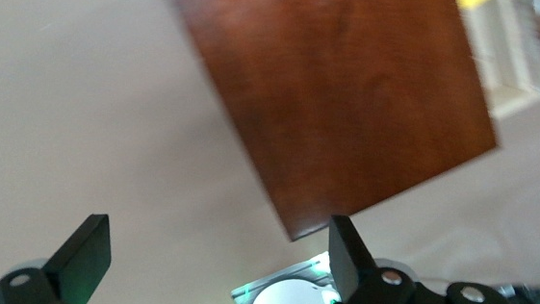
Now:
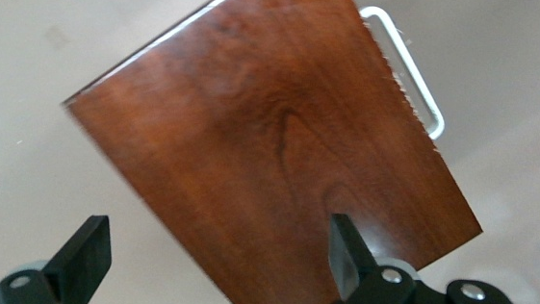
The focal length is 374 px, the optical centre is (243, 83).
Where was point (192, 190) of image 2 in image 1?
[249, 59]
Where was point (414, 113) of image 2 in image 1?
[461, 17]
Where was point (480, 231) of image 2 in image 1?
[495, 145]
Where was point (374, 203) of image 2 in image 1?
[412, 101]
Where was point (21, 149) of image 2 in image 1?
[47, 36]
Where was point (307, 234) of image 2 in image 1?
[346, 122]
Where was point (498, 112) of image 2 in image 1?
[504, 73]
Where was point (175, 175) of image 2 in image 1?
[236, 40]
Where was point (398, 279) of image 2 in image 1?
on the gripper
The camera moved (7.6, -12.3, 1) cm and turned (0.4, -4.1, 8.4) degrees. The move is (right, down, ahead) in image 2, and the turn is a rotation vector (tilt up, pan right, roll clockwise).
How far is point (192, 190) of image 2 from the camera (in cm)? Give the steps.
Same point in image 1: (249, 59)
Lens distortion: small
Corrected for the turn = (249, 59) rotated by (-0.4, 4.1, -8.4) degrees = (272, 59)
Parallax in y = 59 - 190 = -131 px
Pixels from centre = 59 - 83 = -24 px
Depth = (focal length · move down - pixels from centre · move ahead) / parallax = (374 · (-12.3) - (-24) · 1) / (-131) = (-4600.2 - (-24)) / (-131) = -4576.2 / (-131) = 34.9 cm
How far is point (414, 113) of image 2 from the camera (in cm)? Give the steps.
Same point in image 1: (461, 17)
Lens distortion: small
Corrected for the turn = (461, 17) rotated by (-0.4, 4.1, -8.4) degrees = (485, -18)
Parallax in y = -18 - 113 = -131 px
Pixels from centre = -18 - 83 = -101 px
Depth = (focal length · move down - pixels from centre · move ahead) / parallax = (374 · (-12.3) - (-101) · 1) / (-131) = (-4600.2 - (-101)) / (-131) = -4499.2 / (-131) = 34.3 cm
